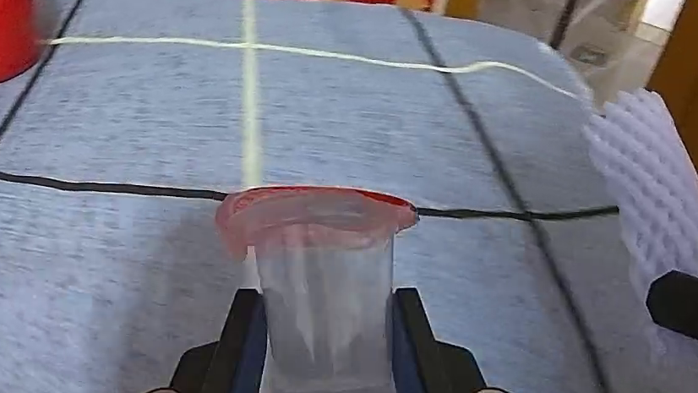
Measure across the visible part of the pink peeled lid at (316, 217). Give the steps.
Physical size ≈ 1.3 cm
Endpoints: (314, 186), (318, 247)
Size in pixels = √((318 − 314)² + (247 − 186)²) = 61 px
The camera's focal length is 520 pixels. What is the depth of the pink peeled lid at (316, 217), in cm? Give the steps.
Depth = focal length × physical size / size in pixels = 520 × 1.3 / 61 = 11.1 cm
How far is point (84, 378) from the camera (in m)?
0.172
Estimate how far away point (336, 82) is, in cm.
36.7
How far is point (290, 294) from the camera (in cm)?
11.0
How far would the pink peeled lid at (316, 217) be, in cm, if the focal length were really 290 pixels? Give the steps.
Depth = focal length × physical size / size in pixels = 290 × 1.3 / 61 = 6.2 cm
